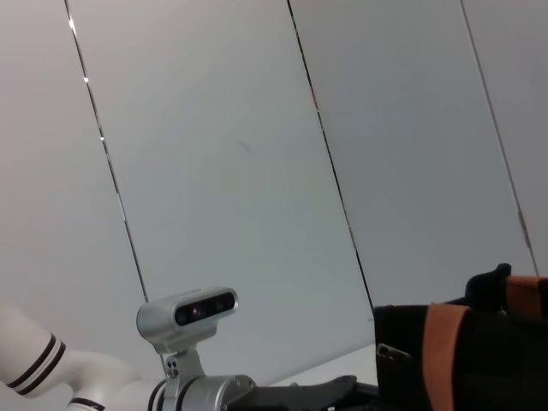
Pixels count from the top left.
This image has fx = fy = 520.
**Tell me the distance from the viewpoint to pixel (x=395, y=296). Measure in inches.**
34.8

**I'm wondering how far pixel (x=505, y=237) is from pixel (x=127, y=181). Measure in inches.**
22.2

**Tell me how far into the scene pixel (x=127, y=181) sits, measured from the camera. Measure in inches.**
33.0

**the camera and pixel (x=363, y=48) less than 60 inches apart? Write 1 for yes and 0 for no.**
1

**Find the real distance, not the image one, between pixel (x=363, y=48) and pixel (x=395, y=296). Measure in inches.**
16.2

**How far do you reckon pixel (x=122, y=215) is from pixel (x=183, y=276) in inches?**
5.5

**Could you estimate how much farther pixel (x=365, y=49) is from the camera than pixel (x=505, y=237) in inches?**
6.4

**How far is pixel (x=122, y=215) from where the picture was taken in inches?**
32.7

